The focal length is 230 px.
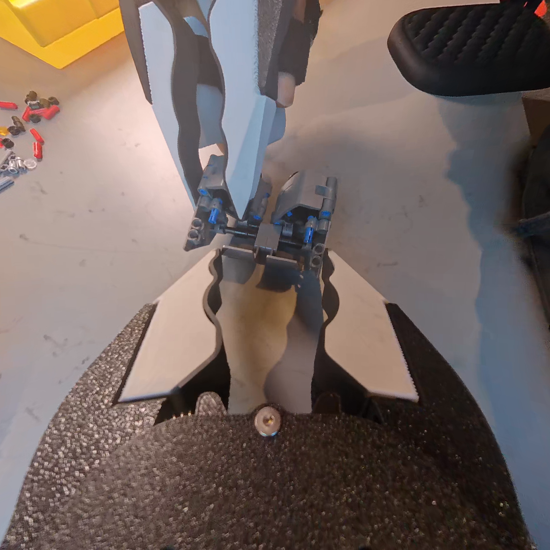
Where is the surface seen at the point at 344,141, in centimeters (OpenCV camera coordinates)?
(6.5, -12.5, 21.7)

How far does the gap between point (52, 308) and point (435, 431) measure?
0.22 meters

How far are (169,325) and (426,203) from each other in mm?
214

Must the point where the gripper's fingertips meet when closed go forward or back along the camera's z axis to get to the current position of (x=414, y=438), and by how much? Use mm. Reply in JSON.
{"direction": "back", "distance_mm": 100}

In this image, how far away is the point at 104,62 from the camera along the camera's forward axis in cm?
24.8

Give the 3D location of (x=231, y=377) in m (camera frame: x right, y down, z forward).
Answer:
(-0.027, 0.064, 0.145)

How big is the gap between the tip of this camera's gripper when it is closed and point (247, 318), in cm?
4.8

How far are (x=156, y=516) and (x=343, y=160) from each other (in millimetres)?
237

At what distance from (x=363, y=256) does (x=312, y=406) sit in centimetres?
11.0

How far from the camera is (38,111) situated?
215 millimetres

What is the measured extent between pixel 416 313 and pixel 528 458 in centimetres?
9.6

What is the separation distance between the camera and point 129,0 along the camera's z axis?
0.385 ft

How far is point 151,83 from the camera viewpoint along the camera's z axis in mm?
130

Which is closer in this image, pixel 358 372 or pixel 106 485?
pixel 106 485

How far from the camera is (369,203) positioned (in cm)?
19.3

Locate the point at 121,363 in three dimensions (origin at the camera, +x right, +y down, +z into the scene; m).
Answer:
(-0.046, 0.026, 0.069)

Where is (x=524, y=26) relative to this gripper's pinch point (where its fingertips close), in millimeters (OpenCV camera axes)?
(273, -257, 100)

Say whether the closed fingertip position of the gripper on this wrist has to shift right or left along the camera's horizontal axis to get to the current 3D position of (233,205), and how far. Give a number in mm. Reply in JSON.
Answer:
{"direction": "left", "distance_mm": 26}

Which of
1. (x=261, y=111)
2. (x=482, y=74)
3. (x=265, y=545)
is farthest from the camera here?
(x=482, y=74)

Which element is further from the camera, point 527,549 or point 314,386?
point 314,386

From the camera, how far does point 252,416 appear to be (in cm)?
5.4

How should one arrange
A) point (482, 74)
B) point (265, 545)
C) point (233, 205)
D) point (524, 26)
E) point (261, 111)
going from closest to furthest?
point (265, 545) → point (261, 111) → point (233, 205) → point (482, 74) → point (524, 26)

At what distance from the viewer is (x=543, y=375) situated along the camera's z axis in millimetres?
148

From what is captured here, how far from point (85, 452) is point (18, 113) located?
326 millimetres

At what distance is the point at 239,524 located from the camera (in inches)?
1.52

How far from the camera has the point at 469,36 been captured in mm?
244

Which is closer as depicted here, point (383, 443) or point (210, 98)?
point (383, 443)
